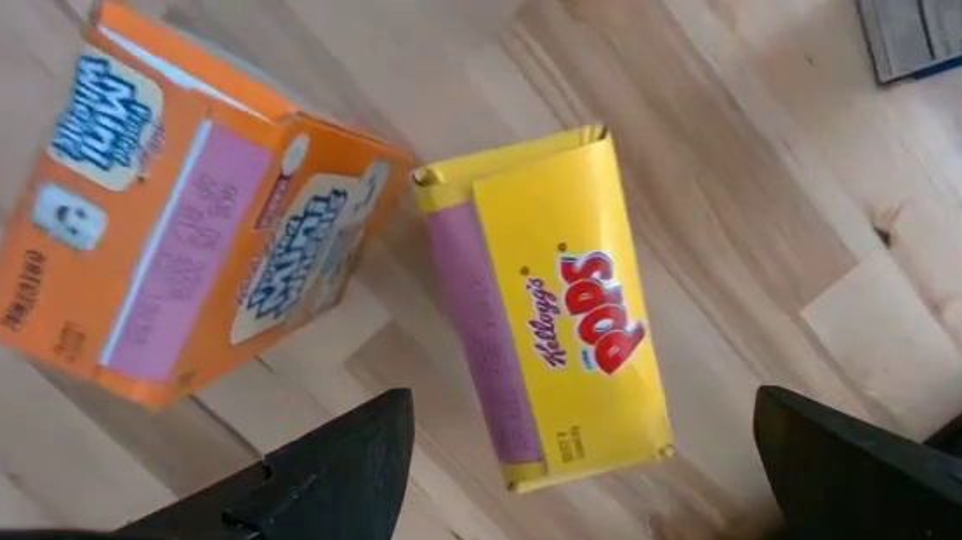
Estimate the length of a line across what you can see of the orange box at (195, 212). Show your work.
Physical size ≈ 7.0 cm
Edges: (112, 390), (260, 74)
Apparent size = √((260 − 112)² + (390 − 74)²) = 349 px
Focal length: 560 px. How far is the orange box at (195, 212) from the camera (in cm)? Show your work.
Distance = focal length × physical size ÷ apparent size = 560 × 7.0 ÷ 349 = 11.2 cm
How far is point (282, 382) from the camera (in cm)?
24.4
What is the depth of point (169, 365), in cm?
11.6
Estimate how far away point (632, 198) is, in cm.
23.2
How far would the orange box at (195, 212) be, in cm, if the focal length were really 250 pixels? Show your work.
Distance = focal length × physical size ÷ apparent size = 250 × 7.0 ÷ 349 = 5.0 cm
